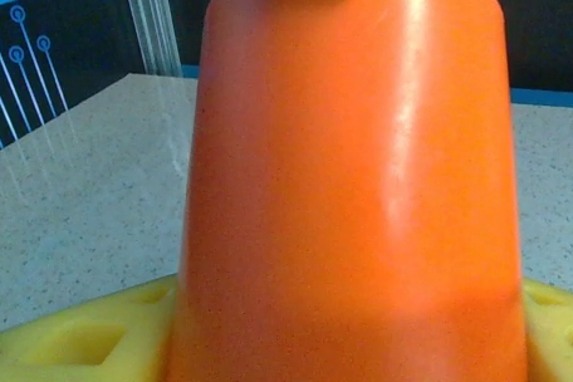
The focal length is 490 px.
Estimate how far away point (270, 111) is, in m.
0.060
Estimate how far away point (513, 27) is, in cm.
57.2
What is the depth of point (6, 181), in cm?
45.5
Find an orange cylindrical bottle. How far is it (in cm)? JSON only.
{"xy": [349, 293], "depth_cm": 5.4}
